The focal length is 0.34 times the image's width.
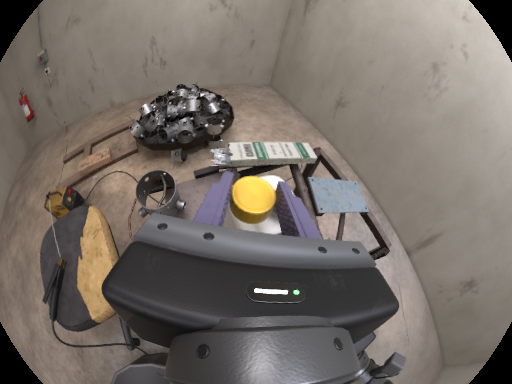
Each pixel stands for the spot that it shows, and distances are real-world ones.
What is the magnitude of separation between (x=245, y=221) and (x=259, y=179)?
47 mm

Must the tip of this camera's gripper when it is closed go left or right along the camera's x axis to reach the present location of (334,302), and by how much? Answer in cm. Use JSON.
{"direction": "right", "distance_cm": 2.8}

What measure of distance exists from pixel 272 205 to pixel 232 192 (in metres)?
0.041

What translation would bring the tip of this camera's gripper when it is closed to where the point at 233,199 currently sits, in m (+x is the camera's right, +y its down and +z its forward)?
(-0.020, 0.013, -0.021)

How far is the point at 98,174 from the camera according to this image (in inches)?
40.82

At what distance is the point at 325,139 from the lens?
6.067 feet

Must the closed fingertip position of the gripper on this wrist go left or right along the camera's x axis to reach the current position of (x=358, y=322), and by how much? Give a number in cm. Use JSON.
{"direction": "right", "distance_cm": 3.6}

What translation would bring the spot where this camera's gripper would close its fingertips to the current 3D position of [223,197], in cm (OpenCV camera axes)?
(-2.2, 0.9, -6.2)

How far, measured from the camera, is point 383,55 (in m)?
0.853

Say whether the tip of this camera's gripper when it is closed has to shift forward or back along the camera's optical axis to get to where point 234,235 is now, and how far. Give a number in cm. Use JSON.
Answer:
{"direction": "back", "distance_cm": 11.5}

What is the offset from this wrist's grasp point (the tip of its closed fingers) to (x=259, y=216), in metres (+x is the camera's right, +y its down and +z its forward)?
(0.005, 0.029, -0.020)

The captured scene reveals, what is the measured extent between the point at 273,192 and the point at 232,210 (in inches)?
1.82

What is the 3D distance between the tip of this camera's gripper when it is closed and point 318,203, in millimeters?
428

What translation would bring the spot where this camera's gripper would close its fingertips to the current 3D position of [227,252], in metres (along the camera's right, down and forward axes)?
(-0.009, 0.028, -0.125)

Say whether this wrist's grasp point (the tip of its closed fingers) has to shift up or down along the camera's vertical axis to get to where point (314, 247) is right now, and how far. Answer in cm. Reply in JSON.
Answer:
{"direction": "down", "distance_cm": 3.1}

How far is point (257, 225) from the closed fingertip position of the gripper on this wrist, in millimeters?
69

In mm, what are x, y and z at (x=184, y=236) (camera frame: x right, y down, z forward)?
(-28, 18, 63)

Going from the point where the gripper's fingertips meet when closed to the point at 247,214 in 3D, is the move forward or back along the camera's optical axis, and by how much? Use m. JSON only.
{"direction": "back", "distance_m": 0.023}

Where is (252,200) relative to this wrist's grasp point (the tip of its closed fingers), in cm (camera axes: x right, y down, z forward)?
(-0.2, 1.4, -1.8)

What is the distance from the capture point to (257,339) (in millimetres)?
27
